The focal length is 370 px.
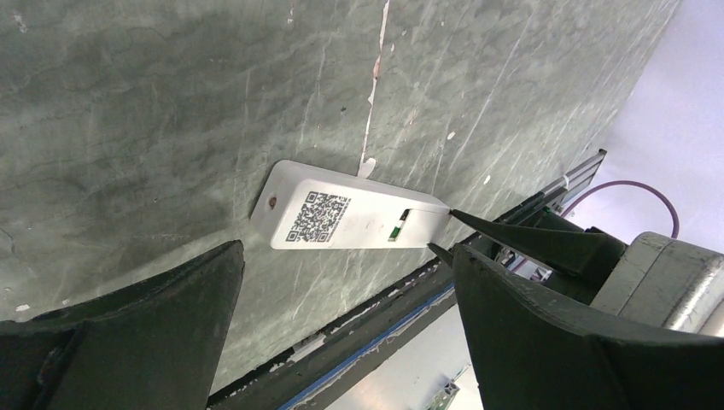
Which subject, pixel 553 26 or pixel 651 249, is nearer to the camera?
pixel 651 249

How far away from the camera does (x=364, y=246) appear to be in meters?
0.21

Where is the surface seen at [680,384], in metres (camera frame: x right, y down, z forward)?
(0.041, 0.023, 0.047)

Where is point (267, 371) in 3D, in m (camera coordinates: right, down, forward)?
(-0.064, 0.112, 0.250)

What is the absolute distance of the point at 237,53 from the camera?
125 millimetres

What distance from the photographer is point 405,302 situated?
36.0 cm

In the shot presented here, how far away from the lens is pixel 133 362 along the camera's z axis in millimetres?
79

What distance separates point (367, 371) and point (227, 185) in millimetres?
290

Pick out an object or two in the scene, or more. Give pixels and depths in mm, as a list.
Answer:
- remote control (341, 218): 180 mm

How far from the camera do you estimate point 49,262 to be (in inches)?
4.65

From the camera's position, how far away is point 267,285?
20.1cm

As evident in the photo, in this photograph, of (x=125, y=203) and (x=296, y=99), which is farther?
(x=296, y=99)

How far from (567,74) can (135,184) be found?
369 millimetres

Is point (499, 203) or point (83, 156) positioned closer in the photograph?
point (83, 156)

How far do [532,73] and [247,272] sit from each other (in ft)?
0.86

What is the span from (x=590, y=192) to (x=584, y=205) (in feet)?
0.10

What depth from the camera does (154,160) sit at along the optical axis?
0.12 metres

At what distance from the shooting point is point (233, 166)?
14.7cm
